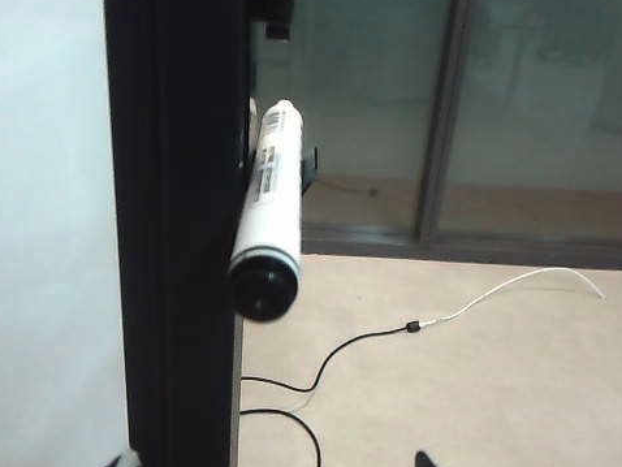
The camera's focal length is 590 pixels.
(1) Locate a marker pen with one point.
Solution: (267, 212)
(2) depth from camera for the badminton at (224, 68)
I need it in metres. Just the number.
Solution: not in view
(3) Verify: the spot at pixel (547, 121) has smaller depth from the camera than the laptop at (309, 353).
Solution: laptop not visible
